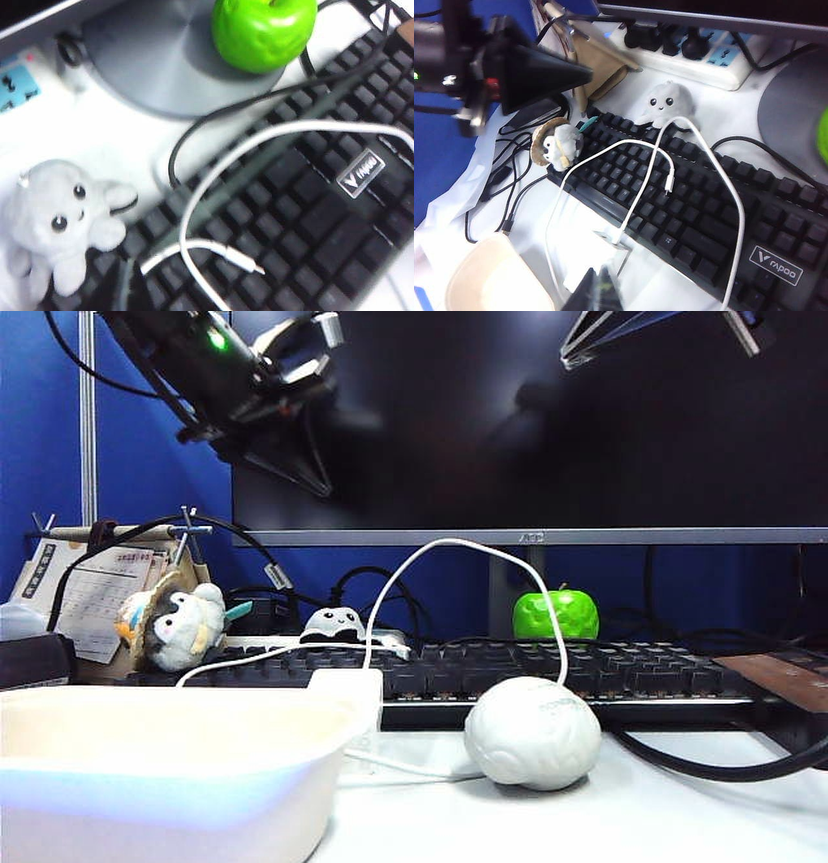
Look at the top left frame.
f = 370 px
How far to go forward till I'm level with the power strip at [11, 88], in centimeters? about 19.2 centimeters
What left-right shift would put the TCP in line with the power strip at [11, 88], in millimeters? left 107 millimeters
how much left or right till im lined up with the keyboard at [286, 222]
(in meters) right 0.091 meters
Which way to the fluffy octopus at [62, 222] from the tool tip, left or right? left
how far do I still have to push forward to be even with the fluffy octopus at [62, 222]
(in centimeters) about 8.9 centimeters
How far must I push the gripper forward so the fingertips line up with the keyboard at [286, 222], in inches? about 4.7 inches
